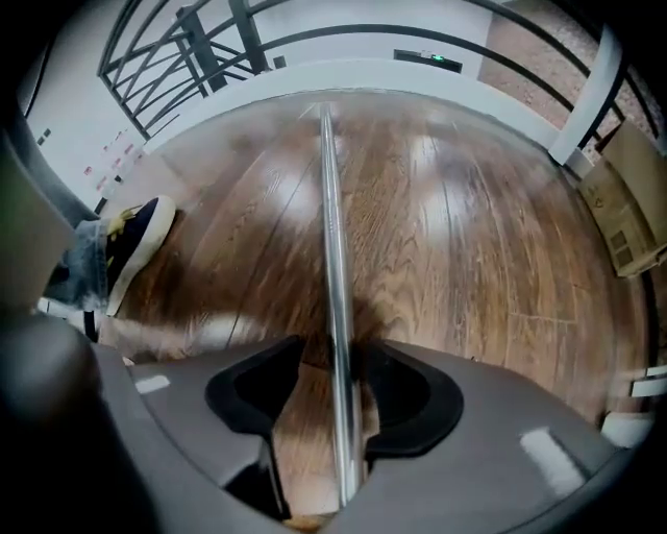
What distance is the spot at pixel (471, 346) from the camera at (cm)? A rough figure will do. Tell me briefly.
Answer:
Maybe 8 cm.
